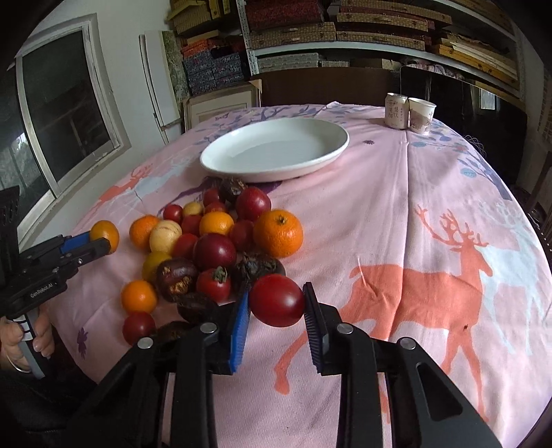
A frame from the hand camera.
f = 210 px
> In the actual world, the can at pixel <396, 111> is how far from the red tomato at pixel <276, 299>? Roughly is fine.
Roughly 53 cm.
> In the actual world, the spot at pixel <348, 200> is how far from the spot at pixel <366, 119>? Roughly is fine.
Roughly 40 cm.
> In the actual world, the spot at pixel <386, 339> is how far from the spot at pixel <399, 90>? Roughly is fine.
Roughly 131 cm.
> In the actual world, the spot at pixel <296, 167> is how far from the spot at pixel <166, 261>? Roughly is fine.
Roughly 18 cm.
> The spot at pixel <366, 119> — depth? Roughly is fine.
Roughly 48 cm.
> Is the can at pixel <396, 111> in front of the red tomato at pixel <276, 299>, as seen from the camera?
No.
